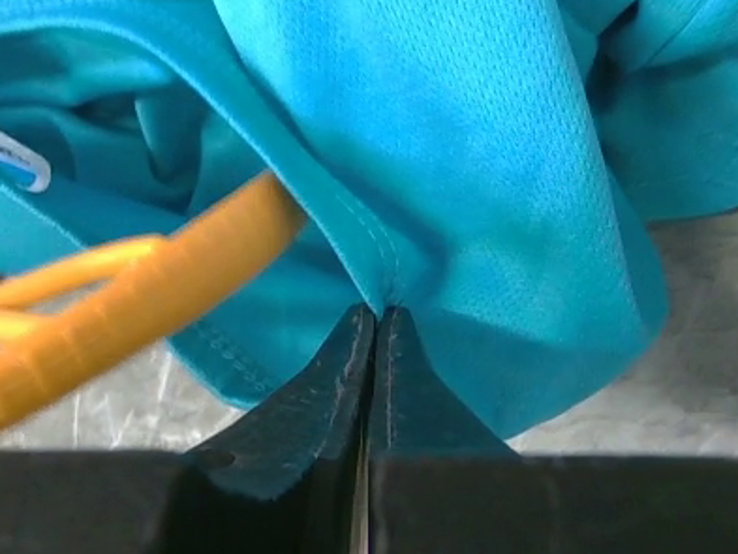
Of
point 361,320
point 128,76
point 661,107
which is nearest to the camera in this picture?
point 361,320

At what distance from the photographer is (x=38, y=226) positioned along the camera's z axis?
22.1 cm

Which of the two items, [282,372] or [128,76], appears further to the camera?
[128,76]

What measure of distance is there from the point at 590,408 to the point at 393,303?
0.079 m

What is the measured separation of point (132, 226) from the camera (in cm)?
19.7

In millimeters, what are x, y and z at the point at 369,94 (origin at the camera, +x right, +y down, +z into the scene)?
(0, -35, 141)

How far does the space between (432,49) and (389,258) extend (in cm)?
4.1

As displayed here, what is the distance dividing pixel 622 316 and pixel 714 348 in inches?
2.24

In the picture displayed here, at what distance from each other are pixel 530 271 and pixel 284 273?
60mm

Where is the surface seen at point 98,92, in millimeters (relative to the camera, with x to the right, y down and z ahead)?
(-73, -50, 200)

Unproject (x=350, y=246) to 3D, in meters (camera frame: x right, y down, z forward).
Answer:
(-0.003, -0.006, 0.141)

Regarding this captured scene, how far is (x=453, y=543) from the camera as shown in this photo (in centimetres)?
3.2

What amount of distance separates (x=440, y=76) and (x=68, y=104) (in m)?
0.121

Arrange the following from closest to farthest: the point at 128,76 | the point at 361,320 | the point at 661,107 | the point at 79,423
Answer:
the point at 361,320, the point at 661,107, the point at 128,76, the point at 79,423

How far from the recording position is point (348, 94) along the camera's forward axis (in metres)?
0.142

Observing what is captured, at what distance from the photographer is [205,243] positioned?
0.132 meters

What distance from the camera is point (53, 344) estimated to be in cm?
11.5

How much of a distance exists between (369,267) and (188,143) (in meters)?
0.094

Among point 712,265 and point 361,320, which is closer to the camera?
point 361,320

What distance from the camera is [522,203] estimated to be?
137mm

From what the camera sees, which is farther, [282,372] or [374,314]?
[282,372]

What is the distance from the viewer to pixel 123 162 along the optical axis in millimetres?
212

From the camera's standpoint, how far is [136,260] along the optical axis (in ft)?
0.421
